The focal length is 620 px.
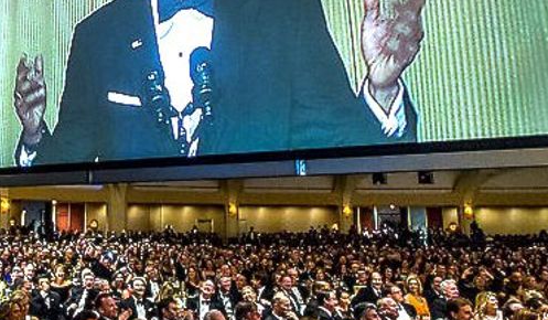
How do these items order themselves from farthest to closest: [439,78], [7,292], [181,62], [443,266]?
1. [443,266]
2. [7,292]
3. [181,62]
4. [439,78]

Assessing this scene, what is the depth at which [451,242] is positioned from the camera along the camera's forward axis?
3166 centimetres

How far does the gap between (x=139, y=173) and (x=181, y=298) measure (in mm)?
9380

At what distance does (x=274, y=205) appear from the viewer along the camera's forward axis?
136 feet

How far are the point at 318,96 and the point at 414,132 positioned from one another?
46 centimetres

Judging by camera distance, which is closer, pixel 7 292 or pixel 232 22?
pixel 232 22

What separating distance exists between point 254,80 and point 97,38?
108 centimetres

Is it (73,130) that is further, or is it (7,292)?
(7,292)

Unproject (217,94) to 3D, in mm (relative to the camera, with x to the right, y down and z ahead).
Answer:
(-303, -337, 3186)

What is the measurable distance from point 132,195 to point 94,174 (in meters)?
35.2

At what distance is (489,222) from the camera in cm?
4217

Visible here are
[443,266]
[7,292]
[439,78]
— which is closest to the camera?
[439,78]

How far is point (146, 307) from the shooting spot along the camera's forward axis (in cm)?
1004

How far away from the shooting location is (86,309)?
731 cm

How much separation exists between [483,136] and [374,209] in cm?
4103

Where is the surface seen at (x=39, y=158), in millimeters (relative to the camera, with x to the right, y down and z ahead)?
(-1451, -7, 3631)

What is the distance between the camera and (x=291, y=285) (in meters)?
12.9

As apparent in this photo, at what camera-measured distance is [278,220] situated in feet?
137

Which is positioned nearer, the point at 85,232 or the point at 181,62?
the point at 181,62

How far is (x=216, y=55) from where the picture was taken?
126 inches

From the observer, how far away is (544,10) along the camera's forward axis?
8.69ft

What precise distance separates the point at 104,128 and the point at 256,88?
3.14ft

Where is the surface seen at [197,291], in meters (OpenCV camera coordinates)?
(-1.54, 2.55, 12.11)
